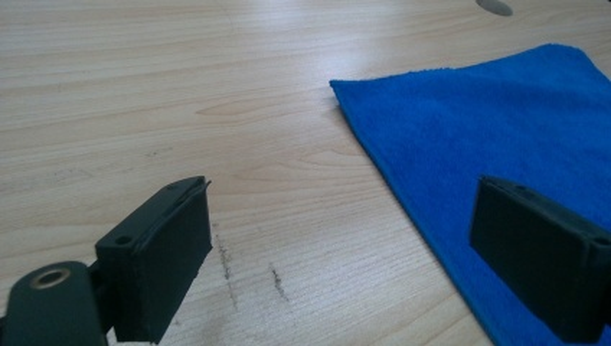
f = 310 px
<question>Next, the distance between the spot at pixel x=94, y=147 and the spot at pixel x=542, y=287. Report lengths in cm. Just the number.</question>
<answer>20.3</answer>
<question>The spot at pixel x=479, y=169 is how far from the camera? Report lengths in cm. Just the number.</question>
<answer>21.1</answer>
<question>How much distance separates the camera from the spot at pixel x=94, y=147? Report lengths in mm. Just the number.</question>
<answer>172</answer>
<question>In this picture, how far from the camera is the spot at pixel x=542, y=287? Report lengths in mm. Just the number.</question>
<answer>72</answer>
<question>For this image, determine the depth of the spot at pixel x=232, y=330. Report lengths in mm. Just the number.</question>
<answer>130</answer>
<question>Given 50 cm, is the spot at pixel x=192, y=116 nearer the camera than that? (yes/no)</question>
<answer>Yes</answer>
